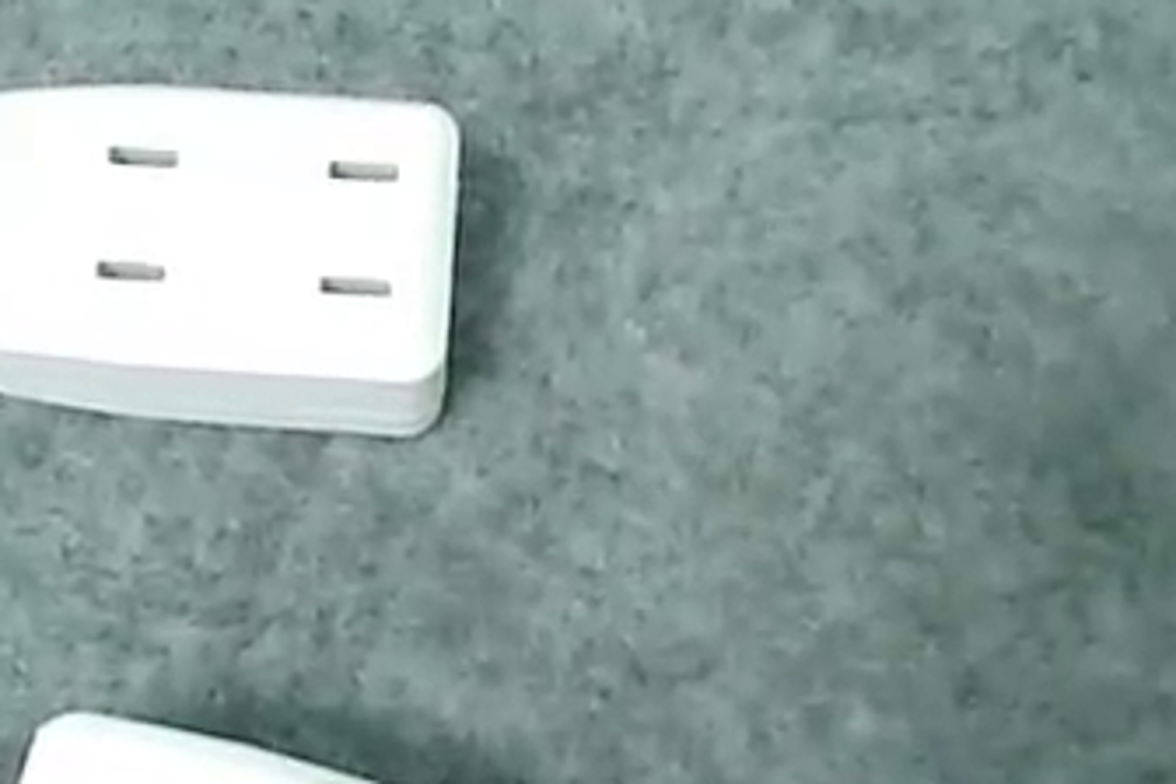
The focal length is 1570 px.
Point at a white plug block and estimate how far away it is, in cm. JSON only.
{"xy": [166, 253], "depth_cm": 15.4}
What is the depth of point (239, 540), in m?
0.168
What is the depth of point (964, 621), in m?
0.164
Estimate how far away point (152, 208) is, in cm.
15.5
